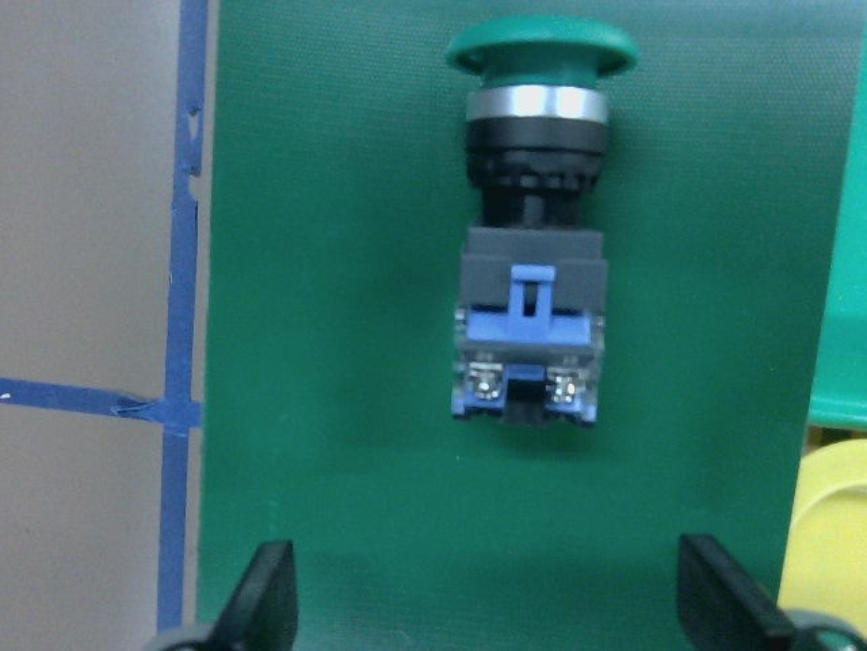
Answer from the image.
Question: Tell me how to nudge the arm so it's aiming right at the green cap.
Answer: Right 11 millimetres / up 115 millimetres

